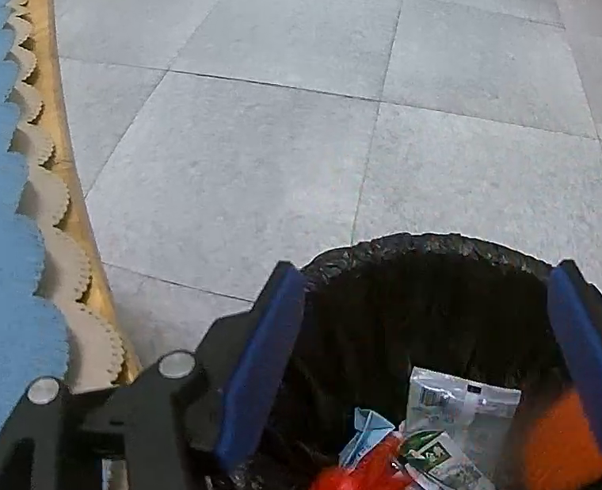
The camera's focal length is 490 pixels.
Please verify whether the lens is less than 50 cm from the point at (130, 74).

Nope.

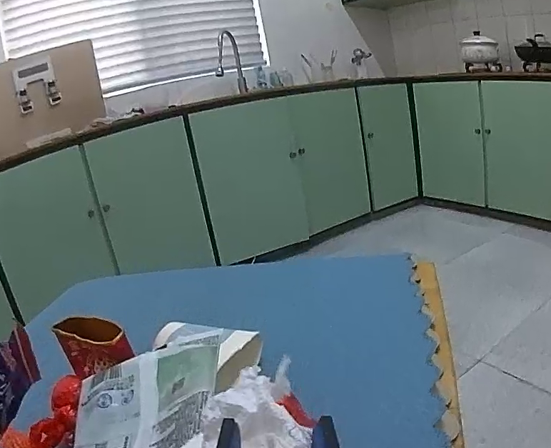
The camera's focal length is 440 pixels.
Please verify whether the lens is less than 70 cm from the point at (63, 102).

Nope.

